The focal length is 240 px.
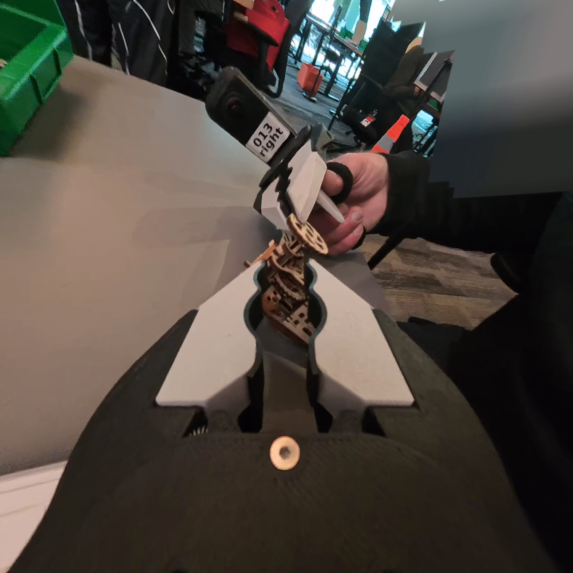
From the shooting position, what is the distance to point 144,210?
22.8 centimetres

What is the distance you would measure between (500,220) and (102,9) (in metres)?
1.42

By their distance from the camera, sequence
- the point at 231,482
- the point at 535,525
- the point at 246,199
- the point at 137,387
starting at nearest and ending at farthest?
the point at 231,482
the point at 137,387
the point at 535,525
the point at 246,199

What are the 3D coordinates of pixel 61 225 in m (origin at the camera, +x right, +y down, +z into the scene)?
(-0.175, -0.048, 0.187)

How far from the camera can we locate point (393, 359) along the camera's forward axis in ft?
0.24

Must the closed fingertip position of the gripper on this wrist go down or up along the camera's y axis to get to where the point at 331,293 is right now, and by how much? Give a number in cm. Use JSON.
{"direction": "down", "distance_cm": 1.8}

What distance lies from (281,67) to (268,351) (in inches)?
78.80

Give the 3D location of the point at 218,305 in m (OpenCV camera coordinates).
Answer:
(-0.027, 0.008, 0.096)

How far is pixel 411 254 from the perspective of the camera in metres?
1.91

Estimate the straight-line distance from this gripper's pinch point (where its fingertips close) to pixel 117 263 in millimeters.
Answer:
135

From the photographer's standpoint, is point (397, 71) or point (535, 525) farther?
point (397, 71)

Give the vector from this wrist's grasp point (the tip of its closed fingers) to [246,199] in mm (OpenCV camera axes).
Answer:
(-50, -94, 150)

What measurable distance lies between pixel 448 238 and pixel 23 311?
0.40m

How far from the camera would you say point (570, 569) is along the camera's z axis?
147mm

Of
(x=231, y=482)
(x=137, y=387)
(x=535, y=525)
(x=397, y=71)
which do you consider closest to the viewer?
(x=231, y=482)

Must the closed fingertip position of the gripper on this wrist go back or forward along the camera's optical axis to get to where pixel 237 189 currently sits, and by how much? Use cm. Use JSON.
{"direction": "forward", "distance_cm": 15.4}

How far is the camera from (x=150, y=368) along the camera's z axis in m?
0.07

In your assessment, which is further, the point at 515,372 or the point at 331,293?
the point at 515,372

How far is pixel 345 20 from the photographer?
3732 millimetres

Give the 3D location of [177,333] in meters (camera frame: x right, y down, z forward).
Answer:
(-0.038, 0.016, 0.083)

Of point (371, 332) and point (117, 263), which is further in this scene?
point (117, 263)

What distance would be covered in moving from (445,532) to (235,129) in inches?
11.19

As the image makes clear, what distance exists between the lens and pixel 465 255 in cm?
229.3

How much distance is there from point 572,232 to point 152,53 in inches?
54.24

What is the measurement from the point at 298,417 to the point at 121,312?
0.469 ft

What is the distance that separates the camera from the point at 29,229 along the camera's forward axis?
17.6 cm

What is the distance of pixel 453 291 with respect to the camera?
1.79m
